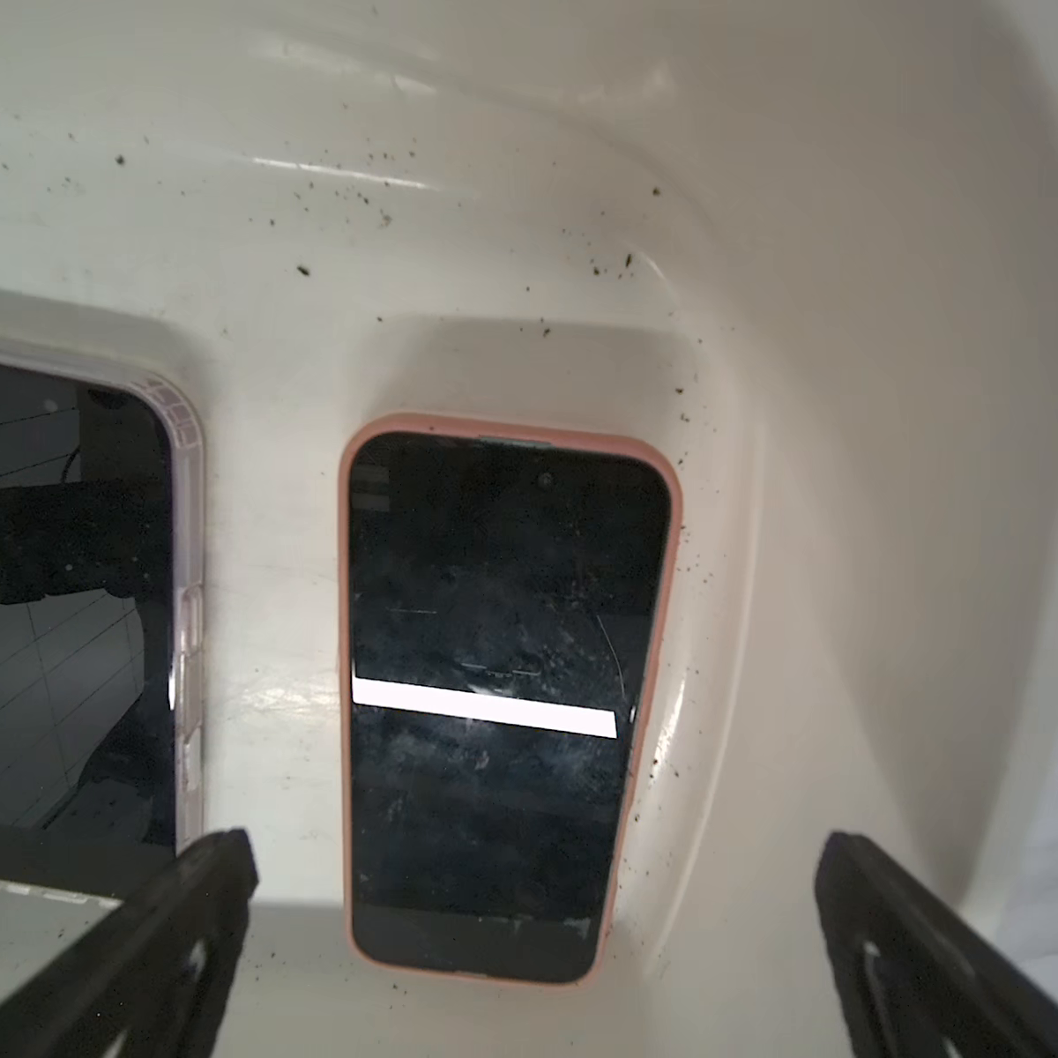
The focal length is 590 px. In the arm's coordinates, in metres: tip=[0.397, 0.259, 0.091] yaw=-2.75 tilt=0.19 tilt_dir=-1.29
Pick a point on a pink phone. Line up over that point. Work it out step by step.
Pink phone: pixel (500, 704)
Going straight down, the gripper lands at: (537, 689)
Offset right in the image ≈ -0.008 m
Offset up in the image ≈ -0.004 m
Image right, in the arm's axes = (cos(yaw), sin(yaw)) = (cos(-2.75), sin(-2.75)) = (-0.924, -0.382)
Image up, in the arm's axes = (-sin(yaw), cos(yaw)) = (0.382, -0.924)
Move = offset right * image right + offset up * image up = -0.008 * (-0.924, -0.382) + (-0.004) * (0.382, -0.924) = (0.006, 0.007) m
Goal = tip + move = (0.397, 0.259) + (0.006, 0.007) = (0.403, 0.266) m
Distance to move = sqrt(0.006^2 + 0.007^2) = 0.009 m
Lined up before moving (within 0.02 m)? 0.009 < 0.02, so yes
